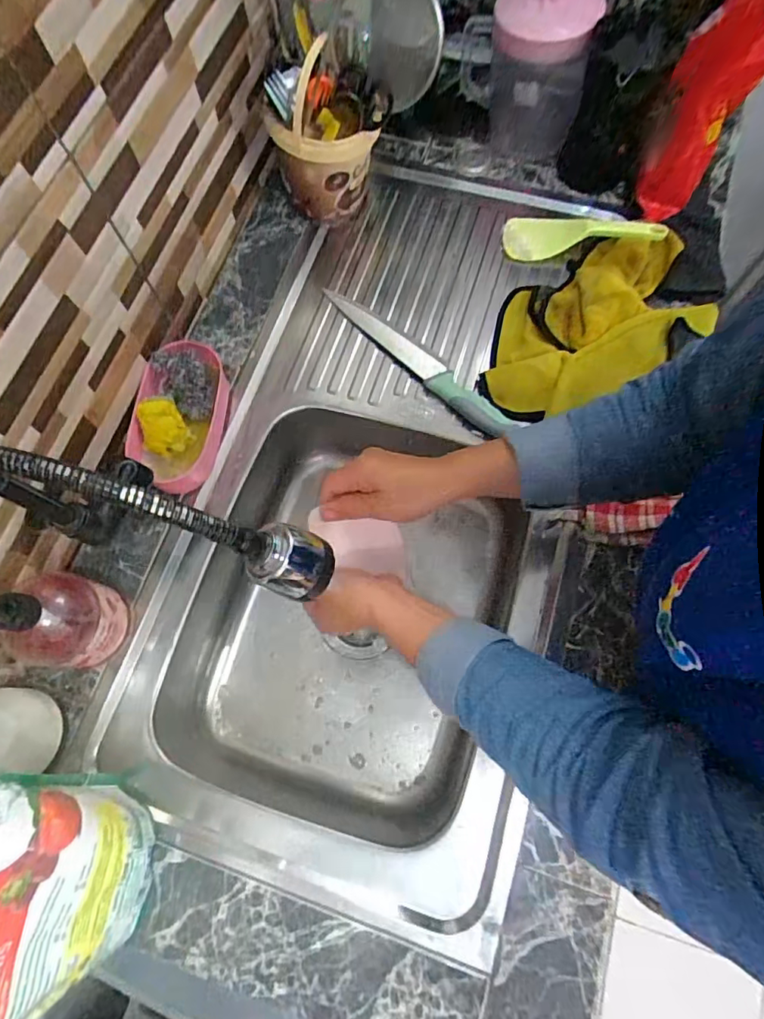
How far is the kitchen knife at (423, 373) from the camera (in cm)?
64.9
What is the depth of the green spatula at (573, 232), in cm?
67.6
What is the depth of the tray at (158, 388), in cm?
59.5
